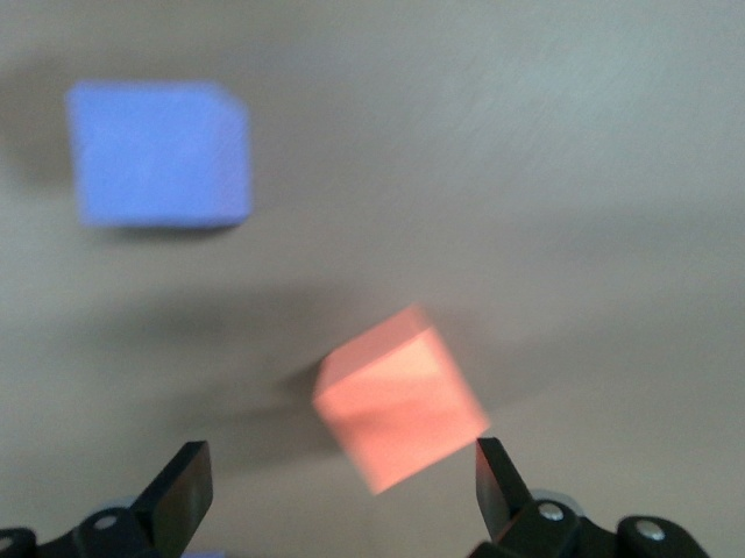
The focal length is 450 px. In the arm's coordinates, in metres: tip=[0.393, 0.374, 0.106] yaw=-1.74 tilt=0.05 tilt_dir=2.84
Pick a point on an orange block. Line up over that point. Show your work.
Orange block: pixel (402, 396)
Spot straight below the gripper: (351, 393)
Gap right in the image: about 0.024 m
Gap up in the image: about -0.002 m
Image right, in the arm's axes = (cos(yaw), sin(yaw)) = (cos(-1.74), sin(-1.74)) = (-0.168, -0.986)
Image up, in the arm's axes = (-sin(yaw), cos(yaw)) = (0.986, -0.168)
Move = gap right * image right + gap up * image up = 0.024 * (-0.168, -0.986) + (-0.002) * (0.986, -0.168) = (-0.006, -0.023) m
Goal = tip + move = (0.393, 0.374) + (-0.006, -0.023) = (0.387, 0.351) m
Length of the move = sqrt((-0.006)^2 + (-0.023)^2) = 0.024 m
Lined up to begin with (within 0.02 m)? 0.024 >= 0.02, so no
